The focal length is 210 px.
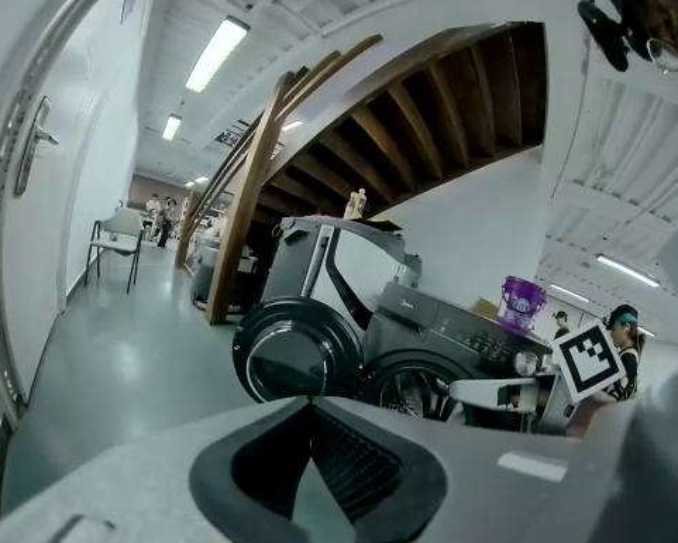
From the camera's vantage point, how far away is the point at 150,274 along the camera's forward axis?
84.89 inches

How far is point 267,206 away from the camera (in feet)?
6.329

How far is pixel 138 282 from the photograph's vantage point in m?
1.777

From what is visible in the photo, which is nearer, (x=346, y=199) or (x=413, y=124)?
(x=413, y=124)

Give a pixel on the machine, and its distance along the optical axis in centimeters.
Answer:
[457, 353], 55.4 centimeters

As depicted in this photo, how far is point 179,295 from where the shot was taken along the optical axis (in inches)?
75.80

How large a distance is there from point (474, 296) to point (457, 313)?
127.6 cm

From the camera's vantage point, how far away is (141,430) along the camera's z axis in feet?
1.608

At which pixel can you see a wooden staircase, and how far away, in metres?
[272,179], 1.611 metres

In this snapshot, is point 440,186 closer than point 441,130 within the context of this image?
No

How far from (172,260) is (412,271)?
12.671 ft

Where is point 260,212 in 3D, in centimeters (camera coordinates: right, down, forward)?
(-77.3, -60.7, 201.9)

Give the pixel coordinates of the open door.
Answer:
(296,353)

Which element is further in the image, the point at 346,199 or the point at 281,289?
the point at 346,199

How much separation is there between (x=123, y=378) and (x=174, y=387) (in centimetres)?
28.0

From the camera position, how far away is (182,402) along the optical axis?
2.440ft

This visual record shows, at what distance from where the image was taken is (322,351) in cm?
66.9

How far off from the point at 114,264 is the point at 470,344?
3618 mm

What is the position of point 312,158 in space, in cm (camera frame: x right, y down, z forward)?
(-19.2, -89.5, 160.0)

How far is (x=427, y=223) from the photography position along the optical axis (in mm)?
2002
